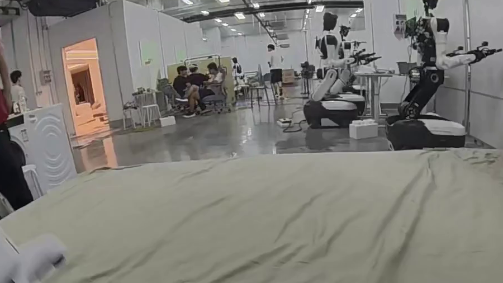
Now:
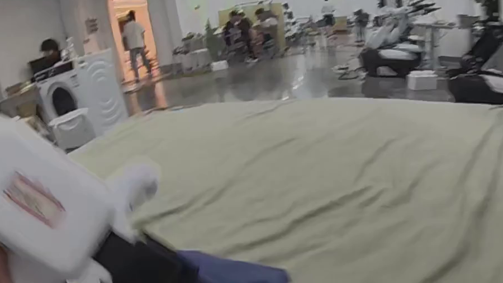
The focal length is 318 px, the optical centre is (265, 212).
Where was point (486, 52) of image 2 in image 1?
[423, 97]
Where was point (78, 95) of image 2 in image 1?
[27, 151]
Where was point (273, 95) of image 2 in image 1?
[221, 150]
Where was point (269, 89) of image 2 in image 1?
[217, 144]
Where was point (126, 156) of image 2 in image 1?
[67, 217]
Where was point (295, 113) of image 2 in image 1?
[229, 172]
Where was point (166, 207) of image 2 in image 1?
[97, 270]
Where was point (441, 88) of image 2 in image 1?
[381, 135]
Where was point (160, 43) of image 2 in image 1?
[111, 97]
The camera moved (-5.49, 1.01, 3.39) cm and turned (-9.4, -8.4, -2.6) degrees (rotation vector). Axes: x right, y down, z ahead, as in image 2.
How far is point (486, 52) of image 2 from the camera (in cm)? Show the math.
Match in image 1: (423, 97)
Lens distortion: too large to triangulate
Depth by eye ≈ 198.8 cm
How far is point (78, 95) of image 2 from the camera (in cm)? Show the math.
Match in image 1: (27, 151)
Lens distortion: too large to triangulate
Depth by eye ≈ 236.0 cm
